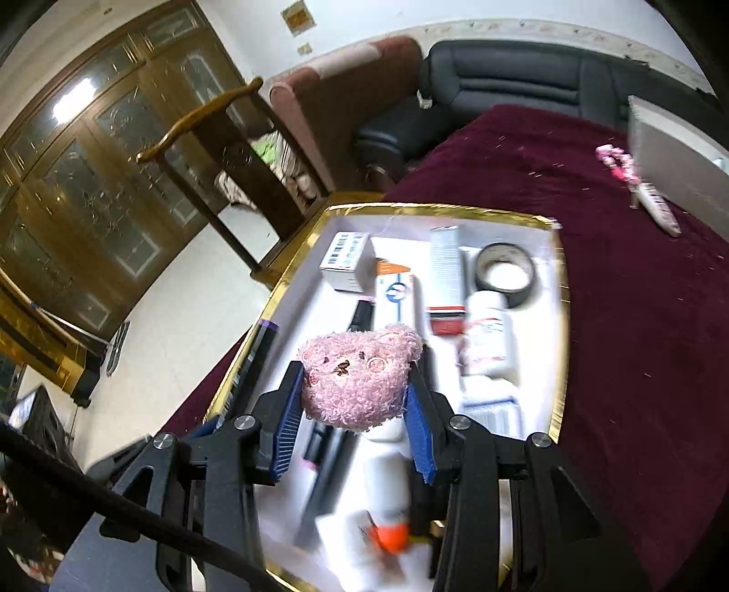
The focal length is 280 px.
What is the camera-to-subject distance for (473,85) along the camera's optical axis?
94.2 cm

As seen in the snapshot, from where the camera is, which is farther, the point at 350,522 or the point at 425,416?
the point at 350,522

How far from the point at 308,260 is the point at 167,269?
9.033 feet

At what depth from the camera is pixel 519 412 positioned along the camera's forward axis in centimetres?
12.3

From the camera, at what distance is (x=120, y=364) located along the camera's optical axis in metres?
1.771

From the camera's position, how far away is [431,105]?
110.0 cm

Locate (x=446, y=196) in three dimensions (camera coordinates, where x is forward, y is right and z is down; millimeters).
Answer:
(294, 112, -118)

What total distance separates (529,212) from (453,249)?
0.122m

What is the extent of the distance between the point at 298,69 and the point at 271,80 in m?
1.729

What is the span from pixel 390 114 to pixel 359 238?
1.205m

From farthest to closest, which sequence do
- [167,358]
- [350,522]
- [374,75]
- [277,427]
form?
[167,358]
[374,75]
[350,522]
[277,427]

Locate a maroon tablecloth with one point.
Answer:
[638, 318]

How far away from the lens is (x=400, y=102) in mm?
1158

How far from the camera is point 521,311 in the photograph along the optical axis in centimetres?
18.7

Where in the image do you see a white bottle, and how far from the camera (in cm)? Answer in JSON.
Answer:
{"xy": [488, 332], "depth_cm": 15.8}

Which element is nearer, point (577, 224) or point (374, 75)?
point (577, 224)

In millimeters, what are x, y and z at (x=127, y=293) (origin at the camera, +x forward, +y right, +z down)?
(2166, -2210, -53)

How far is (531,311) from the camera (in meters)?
0.182

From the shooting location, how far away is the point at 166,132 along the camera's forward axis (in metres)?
1.872
